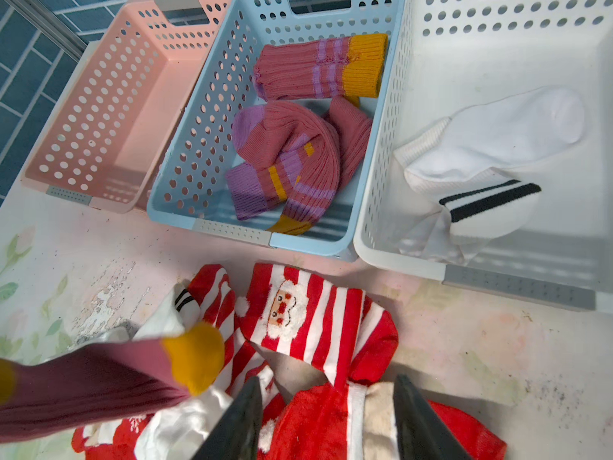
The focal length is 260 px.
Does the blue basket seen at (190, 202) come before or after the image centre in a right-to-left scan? after
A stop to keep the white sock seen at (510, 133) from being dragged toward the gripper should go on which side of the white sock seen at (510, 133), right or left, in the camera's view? left
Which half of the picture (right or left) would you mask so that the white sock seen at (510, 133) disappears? right
